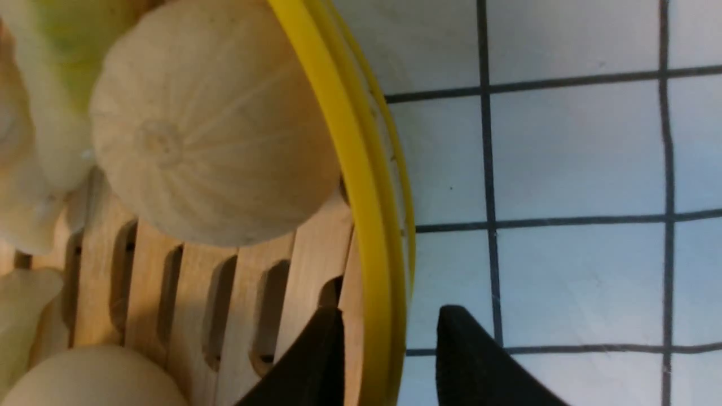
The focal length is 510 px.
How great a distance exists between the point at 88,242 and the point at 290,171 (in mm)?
73

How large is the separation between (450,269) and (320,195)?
6.2 centimetres

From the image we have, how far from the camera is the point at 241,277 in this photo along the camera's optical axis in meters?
0.13

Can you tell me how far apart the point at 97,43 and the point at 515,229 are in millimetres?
114

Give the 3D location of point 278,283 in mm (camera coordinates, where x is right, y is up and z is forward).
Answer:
(-24, -19, 133)

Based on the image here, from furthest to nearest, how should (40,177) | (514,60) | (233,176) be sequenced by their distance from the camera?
1. (514,60)
2. (40,177)
3. (233,176)

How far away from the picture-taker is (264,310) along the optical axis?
134 millimetres

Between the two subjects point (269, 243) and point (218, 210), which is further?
point (269, 243)

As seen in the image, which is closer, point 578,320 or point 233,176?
point 233,176

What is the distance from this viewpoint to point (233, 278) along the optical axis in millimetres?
134

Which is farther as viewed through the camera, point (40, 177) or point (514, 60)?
point (514, 60)

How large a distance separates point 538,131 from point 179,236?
9.7cm

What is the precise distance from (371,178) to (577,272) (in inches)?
3.45

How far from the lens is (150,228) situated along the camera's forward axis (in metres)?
0.13

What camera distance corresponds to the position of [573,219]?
0.14m

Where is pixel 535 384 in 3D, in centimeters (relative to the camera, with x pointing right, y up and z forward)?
(2.6, -2.8, 8.2)

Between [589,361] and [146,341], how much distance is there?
125mm

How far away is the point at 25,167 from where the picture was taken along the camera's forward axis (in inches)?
4.54

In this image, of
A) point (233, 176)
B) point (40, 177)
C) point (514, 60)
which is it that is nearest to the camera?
point (233, 176)

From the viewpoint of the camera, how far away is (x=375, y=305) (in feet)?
0.31

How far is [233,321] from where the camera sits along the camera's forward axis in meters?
0.13

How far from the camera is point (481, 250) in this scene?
0.487 ft

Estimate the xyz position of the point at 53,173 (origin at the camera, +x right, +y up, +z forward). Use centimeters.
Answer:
(-7.3, 0.9, 11.7)
